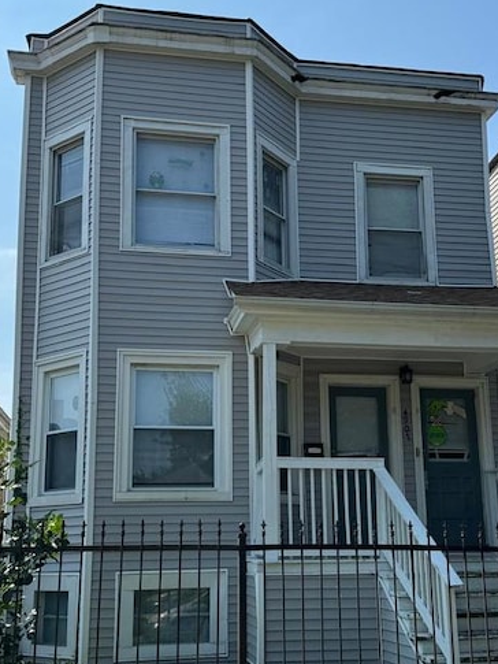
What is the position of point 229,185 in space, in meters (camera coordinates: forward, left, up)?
(10.65, 0.25, 1.89)

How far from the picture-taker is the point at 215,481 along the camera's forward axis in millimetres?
9584

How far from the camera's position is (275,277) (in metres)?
10.9

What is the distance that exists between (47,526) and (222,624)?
4112 mm

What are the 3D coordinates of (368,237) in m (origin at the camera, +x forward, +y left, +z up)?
(11.66, -1.71, 1.34)

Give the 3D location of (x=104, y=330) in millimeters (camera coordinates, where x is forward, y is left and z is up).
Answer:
(9885, 1746, 11)

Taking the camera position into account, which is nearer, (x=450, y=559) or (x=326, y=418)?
(x=450, y=559)

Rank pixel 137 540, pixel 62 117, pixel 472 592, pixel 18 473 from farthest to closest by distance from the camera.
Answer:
pixel 62 117 > pixel 137 540 > pixel 472 592 > pixel 18 473

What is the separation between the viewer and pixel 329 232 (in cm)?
1150

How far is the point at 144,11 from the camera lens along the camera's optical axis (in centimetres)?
1112

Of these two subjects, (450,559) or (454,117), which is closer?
(450,559)

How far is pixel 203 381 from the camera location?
10003mm

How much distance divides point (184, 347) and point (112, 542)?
2.48m

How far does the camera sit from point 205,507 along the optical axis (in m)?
9.44

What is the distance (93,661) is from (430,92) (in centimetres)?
897

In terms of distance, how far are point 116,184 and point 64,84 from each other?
1.84 m

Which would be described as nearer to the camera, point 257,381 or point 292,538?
point 292,538

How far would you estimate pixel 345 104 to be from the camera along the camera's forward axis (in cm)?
1203

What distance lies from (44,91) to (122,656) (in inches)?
295

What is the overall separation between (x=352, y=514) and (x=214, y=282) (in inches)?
131

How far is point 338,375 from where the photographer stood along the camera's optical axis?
417 inches

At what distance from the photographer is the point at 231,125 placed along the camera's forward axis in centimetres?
1088

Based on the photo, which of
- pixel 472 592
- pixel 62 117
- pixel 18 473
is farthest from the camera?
pixel 62 117
